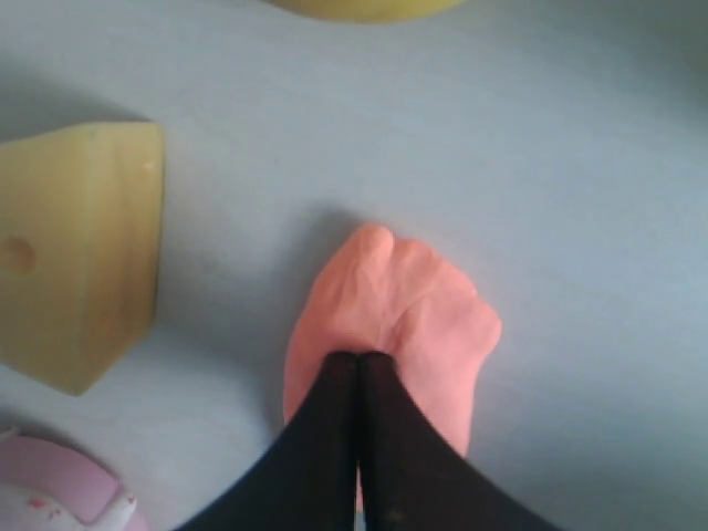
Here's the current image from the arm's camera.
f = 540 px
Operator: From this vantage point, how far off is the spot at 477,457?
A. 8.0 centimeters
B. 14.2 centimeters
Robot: B.
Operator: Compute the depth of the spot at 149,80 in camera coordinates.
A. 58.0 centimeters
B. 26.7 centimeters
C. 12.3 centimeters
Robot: C.
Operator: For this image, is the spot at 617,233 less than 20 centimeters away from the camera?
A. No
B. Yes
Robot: B.
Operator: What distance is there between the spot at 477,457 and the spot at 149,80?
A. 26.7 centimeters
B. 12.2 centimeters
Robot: B.
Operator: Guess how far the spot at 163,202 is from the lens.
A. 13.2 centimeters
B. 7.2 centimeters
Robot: A.
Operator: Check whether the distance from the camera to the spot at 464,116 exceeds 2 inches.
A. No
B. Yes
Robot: B.
